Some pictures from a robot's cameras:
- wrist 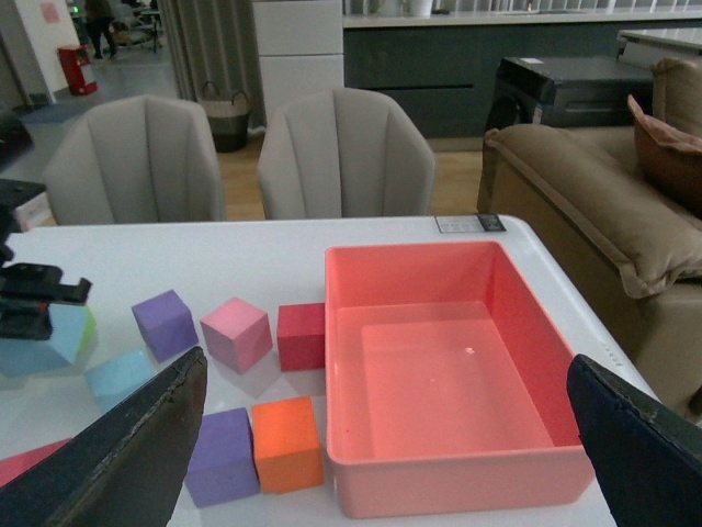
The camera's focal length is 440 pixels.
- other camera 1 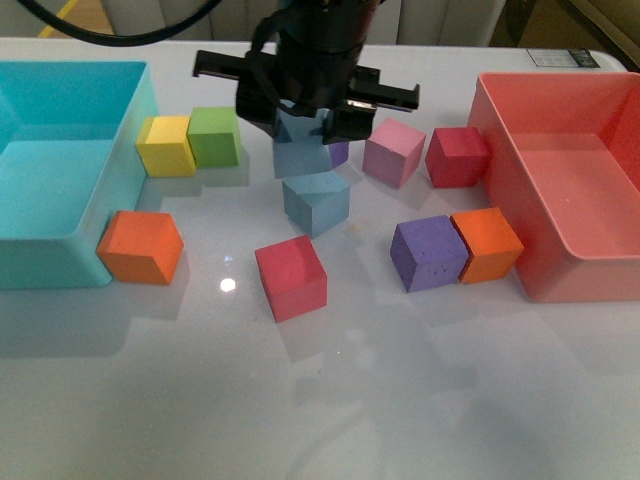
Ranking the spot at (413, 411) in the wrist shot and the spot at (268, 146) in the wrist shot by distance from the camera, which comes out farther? spot at (268, 146) in the wrist shot
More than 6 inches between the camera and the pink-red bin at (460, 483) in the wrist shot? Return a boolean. True
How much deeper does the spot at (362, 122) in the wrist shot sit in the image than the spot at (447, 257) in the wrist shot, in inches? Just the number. 17.4
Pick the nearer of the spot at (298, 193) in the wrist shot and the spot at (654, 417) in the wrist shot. spot at (654, 417) in the wrist shot
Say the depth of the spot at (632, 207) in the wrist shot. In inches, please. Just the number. 40.9
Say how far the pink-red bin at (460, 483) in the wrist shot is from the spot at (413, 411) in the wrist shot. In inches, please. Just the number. 5.3
